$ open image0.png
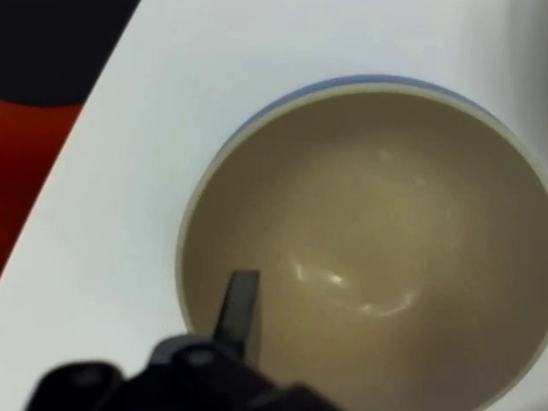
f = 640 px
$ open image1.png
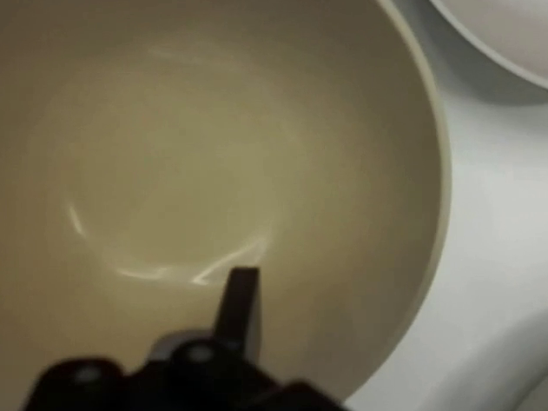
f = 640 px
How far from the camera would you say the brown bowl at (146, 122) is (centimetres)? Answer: 22.5 centimetres.
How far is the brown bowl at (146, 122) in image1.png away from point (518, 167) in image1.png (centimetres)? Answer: 16.1 centimetres.
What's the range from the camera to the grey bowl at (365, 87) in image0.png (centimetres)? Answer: 22.2 centimetres.
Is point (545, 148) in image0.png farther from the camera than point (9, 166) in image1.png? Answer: Yes.
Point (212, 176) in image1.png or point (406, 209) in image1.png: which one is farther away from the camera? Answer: Point (212, 176) in image1.png.
